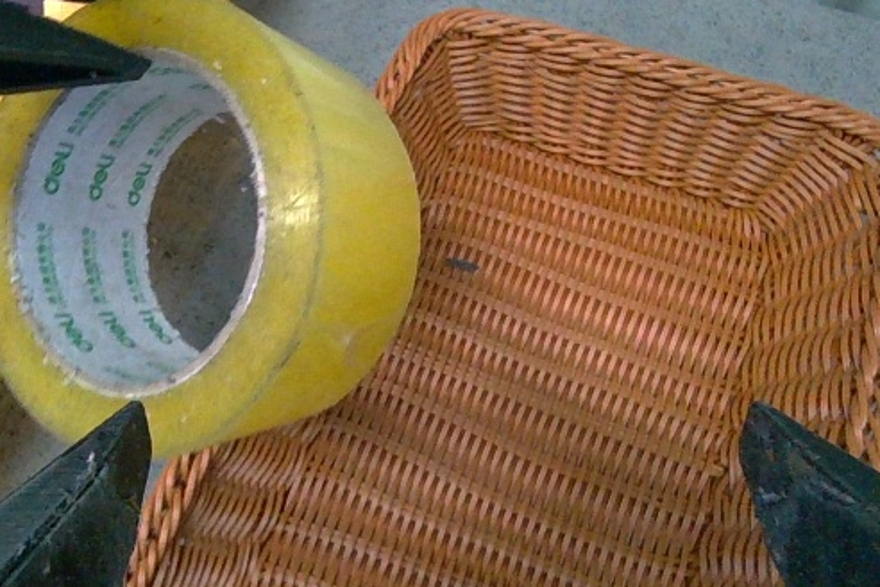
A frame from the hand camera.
(1) Along the approach direction, how far is the tape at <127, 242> past the fingertips? Roughly is fine.
Solution: 11 centimeters
(2) Is the tape on the gripper's right or left side?
Solution: left
(3) Determine whether the brown basket at <668, 242> is positioned to the right of the gripper in the frame. True or false?
Solution: true
(4) Along the approach direction, how far is the brown basket at <668, 242> past the fingertips? Roughly is fine.
Solution: 24 centimeters
